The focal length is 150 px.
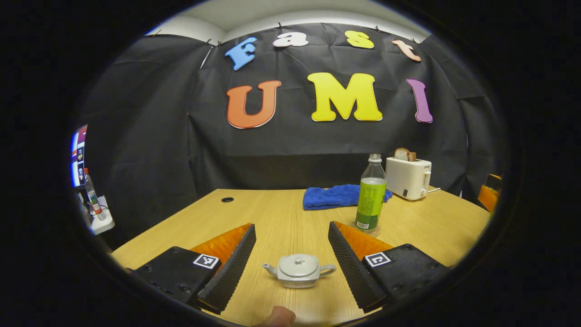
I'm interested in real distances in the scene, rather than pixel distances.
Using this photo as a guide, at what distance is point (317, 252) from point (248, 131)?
616 millimetres

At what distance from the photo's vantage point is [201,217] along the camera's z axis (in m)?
0.373

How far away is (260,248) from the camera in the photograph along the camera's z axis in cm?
25.8

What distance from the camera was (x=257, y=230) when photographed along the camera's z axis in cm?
33.3

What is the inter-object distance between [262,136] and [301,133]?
0.177 metres

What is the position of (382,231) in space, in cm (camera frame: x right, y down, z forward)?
(22.4, 17.8, 26.6)

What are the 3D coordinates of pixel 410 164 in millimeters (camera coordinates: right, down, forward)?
(401, -10, 359)

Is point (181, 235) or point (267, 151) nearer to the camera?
point (181, 235)

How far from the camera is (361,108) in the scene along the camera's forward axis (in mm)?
543

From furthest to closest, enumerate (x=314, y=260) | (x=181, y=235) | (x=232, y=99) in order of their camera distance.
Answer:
(x=232, y=99) > (x=181, y=235) > (x=314, y=260)

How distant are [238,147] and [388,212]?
68.4 centimetres

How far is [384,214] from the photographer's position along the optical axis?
33.9 cm

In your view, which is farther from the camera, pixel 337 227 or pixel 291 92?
pixel 291 92

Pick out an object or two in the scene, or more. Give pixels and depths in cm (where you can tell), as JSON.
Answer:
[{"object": "blue towel", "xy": [338, 196], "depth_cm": 46.7}, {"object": "round coaster", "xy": [375, 232], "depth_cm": 26.7}, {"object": "small grey teapot", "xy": [299, 270], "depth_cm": 13.7}, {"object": "wooden table", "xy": [281, 213], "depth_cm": 42.4}, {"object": "white toaster", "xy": [408, 178], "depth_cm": 36.9}, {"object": "water bottle", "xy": [371, 193]}]

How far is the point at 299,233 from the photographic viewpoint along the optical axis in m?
0.315

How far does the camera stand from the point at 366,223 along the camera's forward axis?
0.871 ft

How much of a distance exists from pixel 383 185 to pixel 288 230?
252 millimetres

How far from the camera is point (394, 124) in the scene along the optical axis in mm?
515
